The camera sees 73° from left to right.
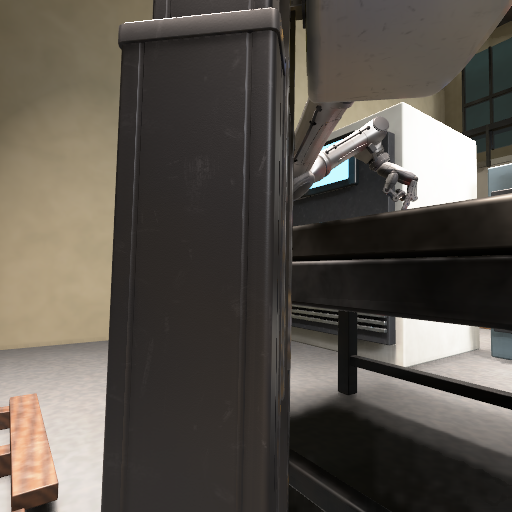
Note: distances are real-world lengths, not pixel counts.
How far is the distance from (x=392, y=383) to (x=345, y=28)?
247.9 cm

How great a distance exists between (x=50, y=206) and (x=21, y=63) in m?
1.388

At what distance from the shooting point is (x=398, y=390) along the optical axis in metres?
2.228

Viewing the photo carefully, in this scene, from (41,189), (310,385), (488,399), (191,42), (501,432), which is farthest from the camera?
(41,189)

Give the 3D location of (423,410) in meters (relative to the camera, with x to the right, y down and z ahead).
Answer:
(0.922, 0.850, 1.899)

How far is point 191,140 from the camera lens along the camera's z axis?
23.7 cm

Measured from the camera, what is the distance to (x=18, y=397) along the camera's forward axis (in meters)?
1.657

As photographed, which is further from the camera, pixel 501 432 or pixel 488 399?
pixel 501 432

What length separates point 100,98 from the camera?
147.44 inches

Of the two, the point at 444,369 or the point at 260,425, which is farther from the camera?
the point at 444,369

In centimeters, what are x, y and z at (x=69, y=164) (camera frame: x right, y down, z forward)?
(-191.7, -94.1, 354.6)

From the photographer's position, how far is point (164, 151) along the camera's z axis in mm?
240

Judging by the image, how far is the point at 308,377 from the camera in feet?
8.131

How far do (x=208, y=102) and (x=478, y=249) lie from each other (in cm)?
46.2

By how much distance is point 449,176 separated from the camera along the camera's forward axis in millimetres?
3302

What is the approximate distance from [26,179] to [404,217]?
373.6 centimetres

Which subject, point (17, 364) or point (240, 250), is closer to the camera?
point (240, 250)

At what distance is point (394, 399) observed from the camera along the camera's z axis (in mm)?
2062

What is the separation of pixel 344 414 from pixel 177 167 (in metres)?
1.897

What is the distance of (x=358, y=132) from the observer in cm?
96.3

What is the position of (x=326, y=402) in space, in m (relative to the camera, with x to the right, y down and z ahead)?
(0.407, 0.846, 1.993)

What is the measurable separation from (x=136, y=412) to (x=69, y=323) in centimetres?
377.8

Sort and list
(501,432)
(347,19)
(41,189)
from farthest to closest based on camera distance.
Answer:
(41,189) → (501,432) → (347,19)
